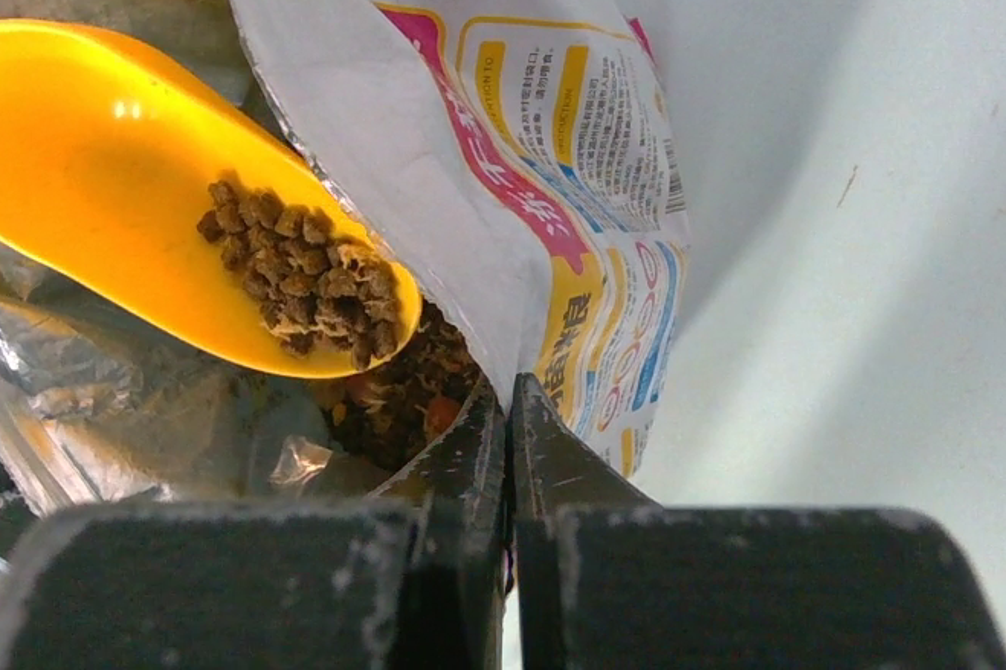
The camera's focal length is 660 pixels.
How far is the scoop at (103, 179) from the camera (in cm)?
15.8
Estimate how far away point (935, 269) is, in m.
0.37
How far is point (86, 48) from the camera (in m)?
0.15
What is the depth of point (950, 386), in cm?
37.5
